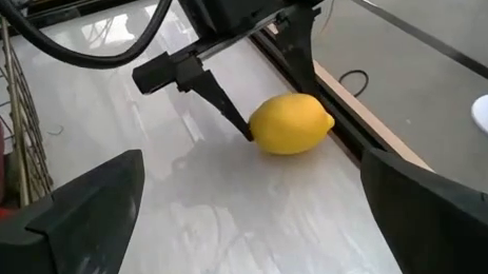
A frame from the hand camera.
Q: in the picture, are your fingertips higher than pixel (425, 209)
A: yes
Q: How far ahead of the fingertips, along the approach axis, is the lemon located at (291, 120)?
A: 166 mm
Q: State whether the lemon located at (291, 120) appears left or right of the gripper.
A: right
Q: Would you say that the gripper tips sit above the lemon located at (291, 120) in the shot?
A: no
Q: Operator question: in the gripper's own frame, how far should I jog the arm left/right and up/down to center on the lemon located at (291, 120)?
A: 47 mm right; 54 mm down
